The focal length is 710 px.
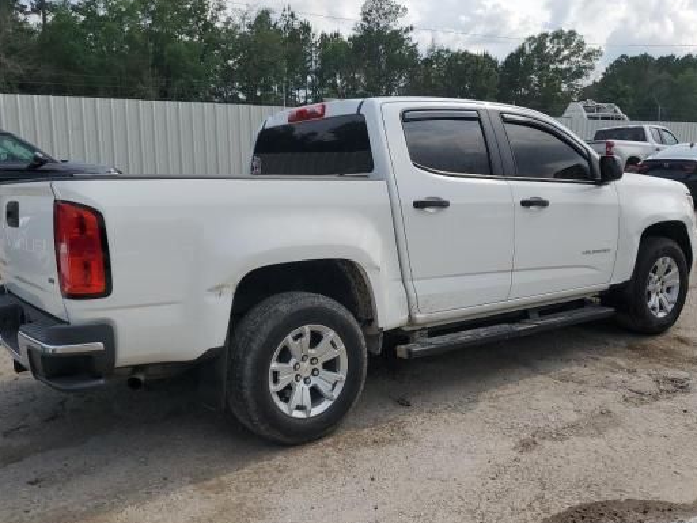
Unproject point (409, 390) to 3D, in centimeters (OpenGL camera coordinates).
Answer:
(42, -88, -483)

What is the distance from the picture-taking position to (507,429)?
415 cm

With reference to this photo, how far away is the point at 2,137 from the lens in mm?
11537

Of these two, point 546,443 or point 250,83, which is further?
point 250,83

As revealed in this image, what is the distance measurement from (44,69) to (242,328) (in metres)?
45.7

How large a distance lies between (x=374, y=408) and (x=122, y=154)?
14.1 metres

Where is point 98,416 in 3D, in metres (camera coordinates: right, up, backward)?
(-1.54, -0.95, -4.37)

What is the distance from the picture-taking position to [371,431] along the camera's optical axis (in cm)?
414

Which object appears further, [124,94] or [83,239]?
[124,94]

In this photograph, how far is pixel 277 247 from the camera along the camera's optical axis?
12.0 ft

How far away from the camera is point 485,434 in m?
4.09

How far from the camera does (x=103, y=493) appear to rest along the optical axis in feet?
11.1

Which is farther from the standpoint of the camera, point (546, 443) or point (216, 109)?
point (216, 109)

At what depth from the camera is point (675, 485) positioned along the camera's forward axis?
3.47m

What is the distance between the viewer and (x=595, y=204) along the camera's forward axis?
5340mm

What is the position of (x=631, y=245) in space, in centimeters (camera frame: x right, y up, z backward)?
(222, 13, -564)

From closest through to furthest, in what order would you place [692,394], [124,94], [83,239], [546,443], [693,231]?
[83,239]
[546,443]
[692,394]
[693,231]
[124,94]

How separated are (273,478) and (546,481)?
136 cm

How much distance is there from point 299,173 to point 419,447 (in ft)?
6.73

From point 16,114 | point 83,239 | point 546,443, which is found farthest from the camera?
point 16,114

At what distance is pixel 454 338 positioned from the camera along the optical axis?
4.50 metres

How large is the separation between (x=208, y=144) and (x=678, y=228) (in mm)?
13846

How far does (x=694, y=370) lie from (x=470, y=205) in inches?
88.2
